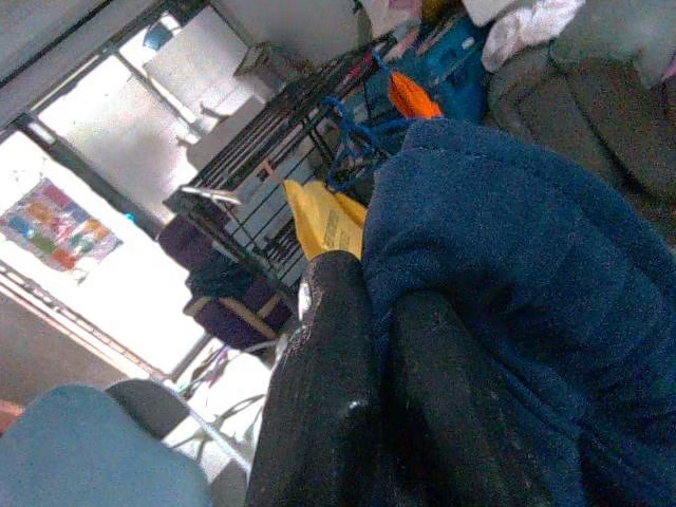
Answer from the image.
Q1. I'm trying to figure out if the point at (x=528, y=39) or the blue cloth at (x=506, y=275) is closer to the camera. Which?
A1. The closer one is the blue cloth at (x=506, y=275).

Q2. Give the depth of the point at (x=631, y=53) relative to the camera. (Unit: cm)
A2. About 83.5 centimeters from the camera.

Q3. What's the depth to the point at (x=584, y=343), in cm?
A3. The point at (x=584, y=343) sits about 8.4 centimeters away.

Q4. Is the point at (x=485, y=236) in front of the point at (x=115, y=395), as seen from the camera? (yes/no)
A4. Yes

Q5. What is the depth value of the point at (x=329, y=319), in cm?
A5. About 6.8 centimeters.

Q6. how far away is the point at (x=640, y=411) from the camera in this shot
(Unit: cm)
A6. The camera is 9.1 centimeters from the point at (x=640, y=411).

